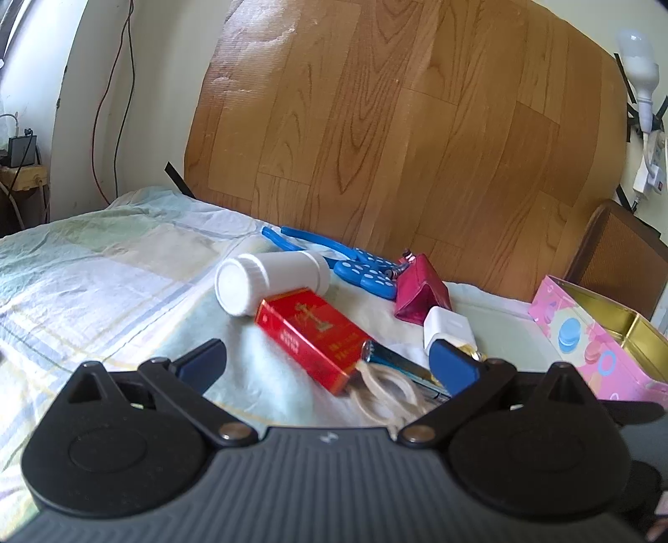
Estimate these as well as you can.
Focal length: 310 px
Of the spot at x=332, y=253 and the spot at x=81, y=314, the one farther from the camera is the spot at x=332, y=253.
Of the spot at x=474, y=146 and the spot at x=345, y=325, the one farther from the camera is the spot at x=474, y=146.
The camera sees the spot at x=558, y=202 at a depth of 420 mm.
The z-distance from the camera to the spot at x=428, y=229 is 480 mm.
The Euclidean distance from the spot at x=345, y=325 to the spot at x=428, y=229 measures 298 mm.
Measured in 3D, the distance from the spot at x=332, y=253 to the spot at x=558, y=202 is 409 mm.
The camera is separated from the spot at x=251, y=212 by 526 mm.
